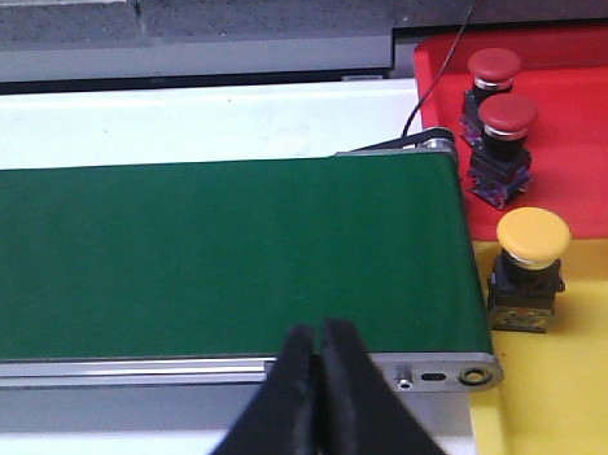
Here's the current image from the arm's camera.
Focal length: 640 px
Q: When the yellow button at x=532, y=233 is dragged toward the photo's centre, which side of it leads, left or right?
(A) left (B) right
A: A
Q: Suppose I mirror this picture across its horizontal axis. Would the yellow tray at x=607, y=427 then appear on the left or right?
(A) left (B) right
A: B
